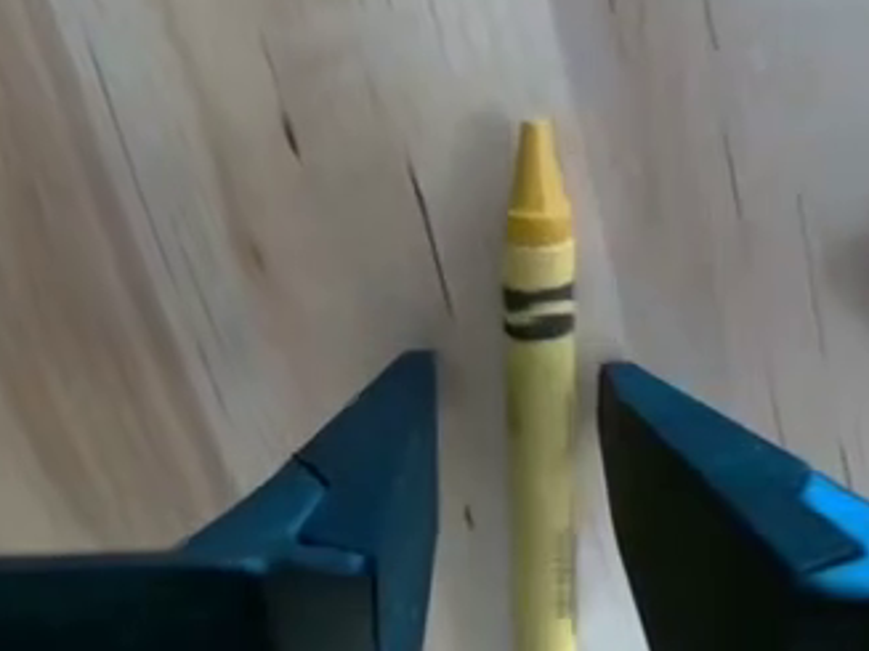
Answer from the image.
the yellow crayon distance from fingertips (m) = 0.012
